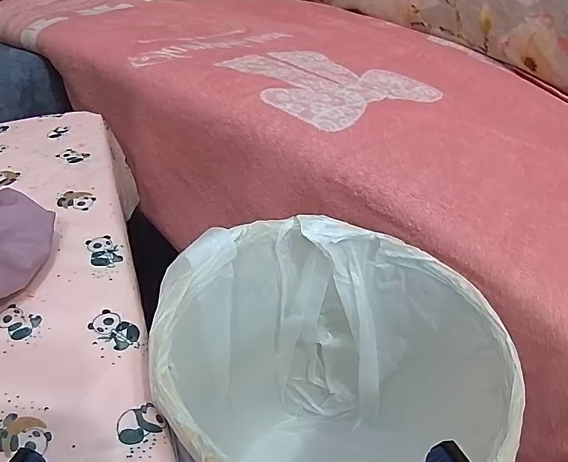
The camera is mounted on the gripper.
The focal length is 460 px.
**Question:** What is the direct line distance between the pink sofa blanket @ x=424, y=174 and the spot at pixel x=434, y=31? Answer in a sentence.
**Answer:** A string stretched from the pink sofa blanket @ x=424, y=174 to the spot at pixel x=434, y=31 would measure 70.4 cm.

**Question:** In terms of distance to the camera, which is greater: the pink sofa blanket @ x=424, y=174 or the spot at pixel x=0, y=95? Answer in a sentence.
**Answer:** Seen from the camera, of the pink sofa blanket @ x=424, y=174 and the spot at pixel x=0, y=95 the further one is the spot at pixel x=0, y=95.

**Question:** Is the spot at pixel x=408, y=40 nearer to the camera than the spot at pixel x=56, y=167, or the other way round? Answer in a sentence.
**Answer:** Between the spot at pixel x=56, y=167 and the spot at pixel x=408, y=40, the lens is nearest to the spot at pixel x=56, y=167.

